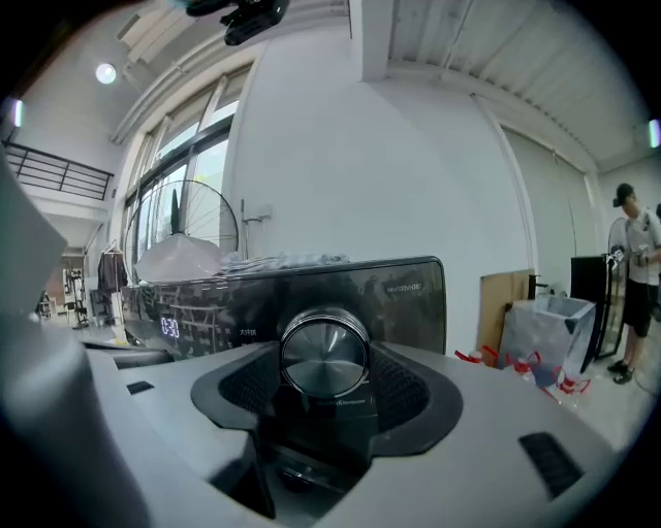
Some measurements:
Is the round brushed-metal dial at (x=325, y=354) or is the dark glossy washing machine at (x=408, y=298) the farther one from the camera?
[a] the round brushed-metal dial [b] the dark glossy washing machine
b

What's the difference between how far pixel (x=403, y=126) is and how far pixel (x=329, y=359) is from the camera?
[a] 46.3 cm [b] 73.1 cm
b

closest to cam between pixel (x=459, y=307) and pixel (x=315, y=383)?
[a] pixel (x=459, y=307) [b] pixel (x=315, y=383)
b

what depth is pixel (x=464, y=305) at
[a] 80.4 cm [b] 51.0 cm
a

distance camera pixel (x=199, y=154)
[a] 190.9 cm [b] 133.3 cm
b

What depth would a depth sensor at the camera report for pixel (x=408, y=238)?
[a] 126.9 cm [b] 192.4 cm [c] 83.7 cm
c

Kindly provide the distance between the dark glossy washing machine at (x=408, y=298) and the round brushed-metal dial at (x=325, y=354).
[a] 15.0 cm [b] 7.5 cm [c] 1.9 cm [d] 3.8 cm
b

